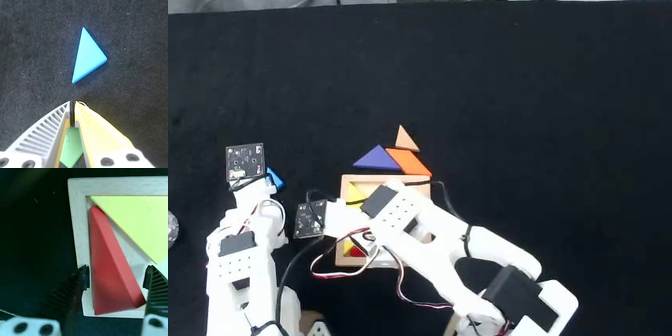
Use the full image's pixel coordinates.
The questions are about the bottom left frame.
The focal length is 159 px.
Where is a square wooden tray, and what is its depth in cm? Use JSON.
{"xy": [129, 184], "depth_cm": 9.9}
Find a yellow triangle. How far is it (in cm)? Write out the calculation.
Position in the image: (154, 220)
Opposite edges: (152, 259), (152, 196)
Apparent size = 259 - 196 = 63 px
Real size ≈ 4.6 cm
Depth = focal length * real size / apparent size = 159 * 4.6 / 63 = 11.6 cm
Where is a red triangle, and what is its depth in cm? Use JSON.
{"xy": [106, 273], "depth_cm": 11.7}
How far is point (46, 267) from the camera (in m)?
0.138
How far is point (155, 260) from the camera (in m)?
0.121
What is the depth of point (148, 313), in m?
0.081
